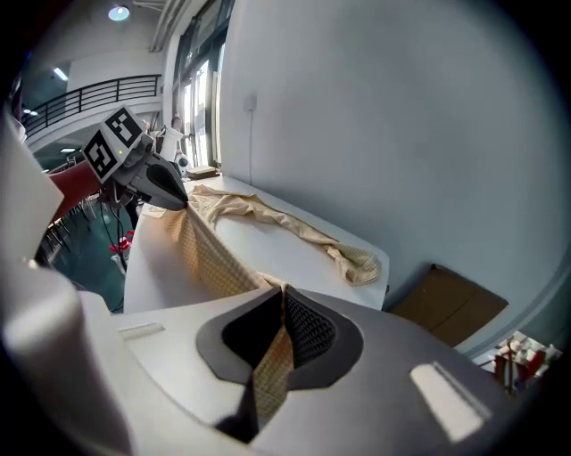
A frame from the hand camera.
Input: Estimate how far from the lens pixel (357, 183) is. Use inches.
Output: 18.9 in
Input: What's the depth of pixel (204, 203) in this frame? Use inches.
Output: 20.0 in
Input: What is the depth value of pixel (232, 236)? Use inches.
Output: 14.3 in
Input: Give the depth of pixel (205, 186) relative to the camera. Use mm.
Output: 626 mm
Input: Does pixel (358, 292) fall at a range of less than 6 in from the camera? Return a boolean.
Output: false
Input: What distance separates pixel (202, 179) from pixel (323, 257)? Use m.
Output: 1.014 m
